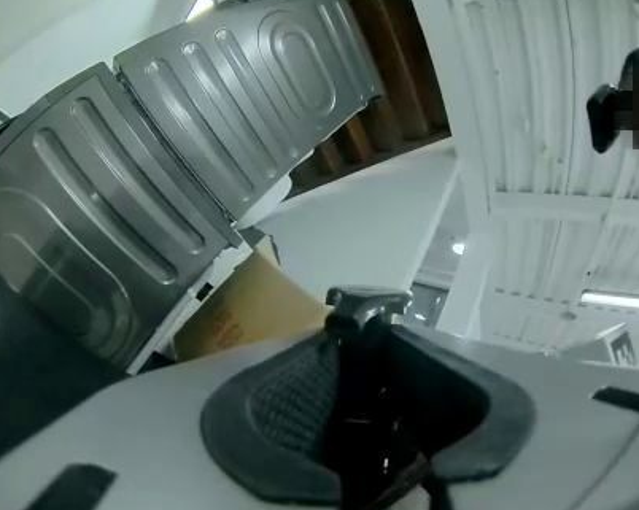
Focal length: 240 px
Which is nearer in depth, pixel (301, 299) or pixel (455, 78)?

The nearer one is pixel (301, 299).

What is the distance between the camera and pixel (377, 204)?

1701 millimetres.

Where along the depth axis is pixel (404, 253), counting from the camera?

1302 millimetres from the camera.

From where this photo was taken, how far away is pixel (520, 69)?

I'd estimate 916 millimetres.

I need to know which of pixel (151, 282) and pixel (493, 251) is farther from the camera.

Pixel (493, 251) sits farther back.

Any idea how far pixel (377, 204) is from pixel (520, 69)?

That's roughly 1413 millimetres.

